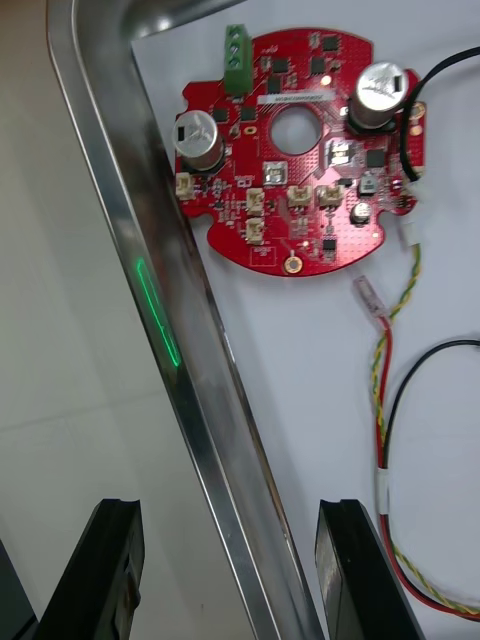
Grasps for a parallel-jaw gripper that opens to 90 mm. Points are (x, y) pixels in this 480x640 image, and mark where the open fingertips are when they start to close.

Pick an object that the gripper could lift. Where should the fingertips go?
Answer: [[320, 88], [427, 126]]

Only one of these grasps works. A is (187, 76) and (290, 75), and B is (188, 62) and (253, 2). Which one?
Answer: A

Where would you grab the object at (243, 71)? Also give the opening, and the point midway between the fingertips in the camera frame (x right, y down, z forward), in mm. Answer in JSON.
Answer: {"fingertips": [[198, 64], [282, 71]], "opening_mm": 31, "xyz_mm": [3, -91, 142]}

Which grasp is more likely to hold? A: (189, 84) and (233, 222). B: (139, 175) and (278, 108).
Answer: A

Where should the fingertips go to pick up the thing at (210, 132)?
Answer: [[169, 118], [241, 171]]

